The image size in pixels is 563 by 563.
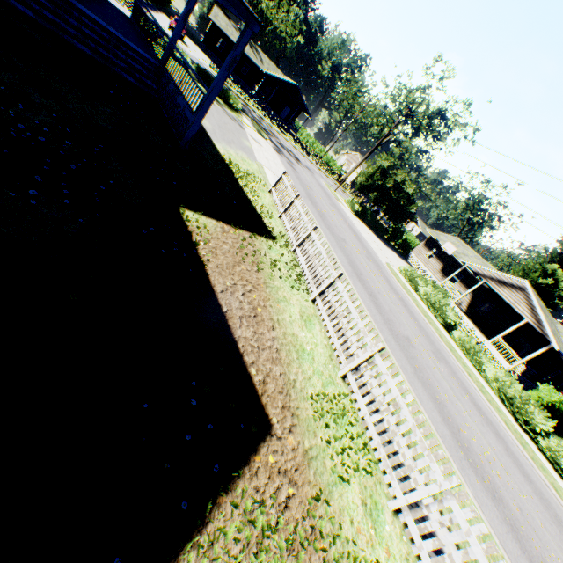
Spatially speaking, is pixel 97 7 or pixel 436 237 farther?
pixel 436 237

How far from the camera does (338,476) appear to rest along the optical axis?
4535 mm

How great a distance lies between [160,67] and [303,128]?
6284 cm

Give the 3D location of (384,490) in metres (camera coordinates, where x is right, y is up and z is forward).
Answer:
(1.85, -3.75, 5.05)

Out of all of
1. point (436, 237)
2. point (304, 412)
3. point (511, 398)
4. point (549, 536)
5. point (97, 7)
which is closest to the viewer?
point (304, 412)

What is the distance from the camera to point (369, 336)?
6500 millimetres

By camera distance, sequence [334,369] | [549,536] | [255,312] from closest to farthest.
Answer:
[255,312]
[334,369]
[549,536]

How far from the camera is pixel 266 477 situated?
3.71 metres

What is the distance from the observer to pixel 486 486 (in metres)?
7.89

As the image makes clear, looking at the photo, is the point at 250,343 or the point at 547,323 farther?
the point at 547,323

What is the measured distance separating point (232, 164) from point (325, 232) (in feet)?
21.0

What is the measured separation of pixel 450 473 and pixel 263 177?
46.1 ft

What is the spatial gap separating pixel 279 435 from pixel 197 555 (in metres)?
1.81

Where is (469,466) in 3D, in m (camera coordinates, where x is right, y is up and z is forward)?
(5.37, -5.30, 8.05)

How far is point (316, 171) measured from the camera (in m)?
37.9

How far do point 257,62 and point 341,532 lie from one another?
61.4m

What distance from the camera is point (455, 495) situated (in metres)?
4.31

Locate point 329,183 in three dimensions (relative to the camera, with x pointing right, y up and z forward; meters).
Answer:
(6.79, 13.88, 39.84)

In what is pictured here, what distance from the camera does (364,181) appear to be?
33.2 meters

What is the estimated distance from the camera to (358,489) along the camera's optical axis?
15.3 ft

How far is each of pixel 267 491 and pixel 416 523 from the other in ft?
10.5

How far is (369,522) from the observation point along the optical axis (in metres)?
4.34

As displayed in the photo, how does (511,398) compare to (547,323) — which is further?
(547,323)
